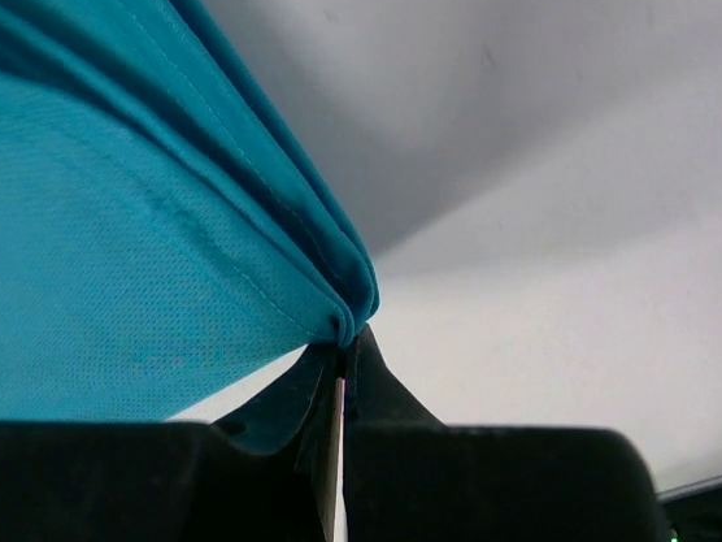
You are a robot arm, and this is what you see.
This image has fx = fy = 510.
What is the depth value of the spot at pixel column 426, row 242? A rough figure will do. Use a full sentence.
In camera coordinates, the spot at pixel column 426, row 242 has a depth of 156 millimetres.
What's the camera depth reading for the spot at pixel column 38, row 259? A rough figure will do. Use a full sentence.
From the look of it, the spot at pixel column 38, row 259 is 147 millimetres from the camera.
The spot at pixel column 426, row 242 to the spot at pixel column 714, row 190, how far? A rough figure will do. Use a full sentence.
The segment joining the spot at pixel column 426, row 242 and the spot at pixel column 714, row 190 has a length of 88 millimetres.
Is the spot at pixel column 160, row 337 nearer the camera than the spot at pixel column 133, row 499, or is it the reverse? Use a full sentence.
Comparing the spot at pixel column 160, row 337 with the spot at pixel column 133, row 499, the nearer to the camera is the spot at pixel column 133, row 499.
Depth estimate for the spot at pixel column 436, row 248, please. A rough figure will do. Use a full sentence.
The spot at pixel column 436, row 248 sits 158 millimetres from the camera.
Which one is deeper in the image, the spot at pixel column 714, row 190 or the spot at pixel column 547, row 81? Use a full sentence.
In this photo, of the spot at pixel column 547, row 81 and the spot at pixel column 714, row 190, the more distant one is the spot at pixel column 714, row 190.
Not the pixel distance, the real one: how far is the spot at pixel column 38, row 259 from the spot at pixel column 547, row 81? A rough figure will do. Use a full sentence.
The segment joining the spot at pixel column 38, row 259 and the spot at pixel column 547, row 81 has a length of 148 millimetres.
